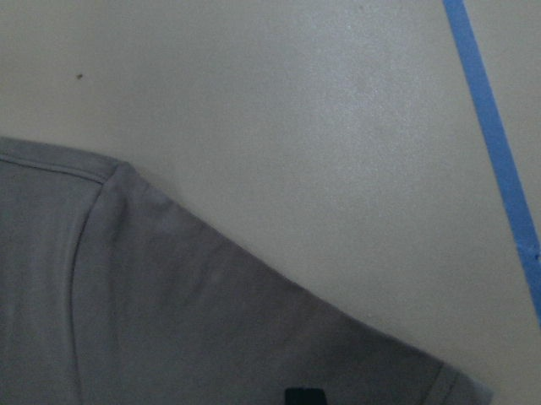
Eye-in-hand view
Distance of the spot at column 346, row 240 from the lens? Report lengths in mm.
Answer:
I'd say 191 mm.
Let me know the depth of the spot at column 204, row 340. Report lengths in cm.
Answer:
18.9 cm, roughly.
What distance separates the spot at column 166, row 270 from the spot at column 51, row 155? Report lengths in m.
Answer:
The distance is about 0.100 m.
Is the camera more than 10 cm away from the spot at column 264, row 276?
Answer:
Yes.
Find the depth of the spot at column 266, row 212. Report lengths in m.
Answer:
About 0.200 m.
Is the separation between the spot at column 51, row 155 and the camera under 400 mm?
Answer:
Yes.
